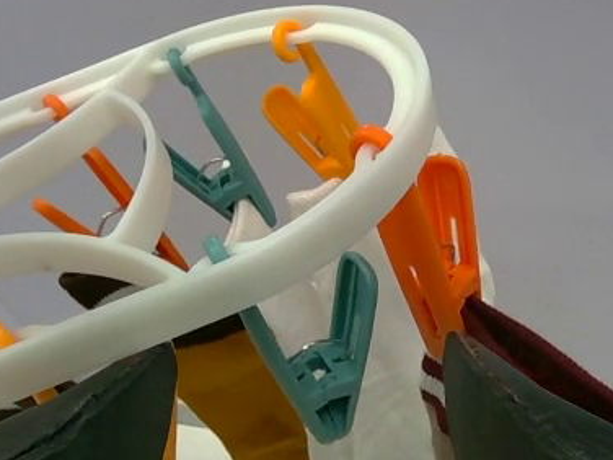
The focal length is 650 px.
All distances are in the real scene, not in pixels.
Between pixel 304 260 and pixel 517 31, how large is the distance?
0.220 m

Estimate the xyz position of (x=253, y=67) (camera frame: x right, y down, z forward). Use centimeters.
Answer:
(-3.0, -9.3, 38.0)

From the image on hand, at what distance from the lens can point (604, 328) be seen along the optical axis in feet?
1.329

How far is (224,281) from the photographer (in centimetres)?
13.1

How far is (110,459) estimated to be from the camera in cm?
10.4

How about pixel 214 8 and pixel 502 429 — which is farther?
pixel 214 8

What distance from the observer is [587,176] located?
1.107 ft

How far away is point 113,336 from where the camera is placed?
0.131 metres

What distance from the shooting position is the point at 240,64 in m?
0.382

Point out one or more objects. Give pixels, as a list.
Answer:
- teal clip [330,345]
- orange clip [444,248]

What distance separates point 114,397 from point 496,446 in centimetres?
6.3

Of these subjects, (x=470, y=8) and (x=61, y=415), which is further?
(x=470, y=8)

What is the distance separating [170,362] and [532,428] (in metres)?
0.083

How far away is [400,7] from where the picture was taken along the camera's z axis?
318 mm

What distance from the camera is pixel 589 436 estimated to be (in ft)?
0.277

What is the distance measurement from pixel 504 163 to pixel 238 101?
0.536 ft

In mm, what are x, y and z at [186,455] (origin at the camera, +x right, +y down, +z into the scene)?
(-118, 223, 628)

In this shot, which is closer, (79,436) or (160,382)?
(79,436)
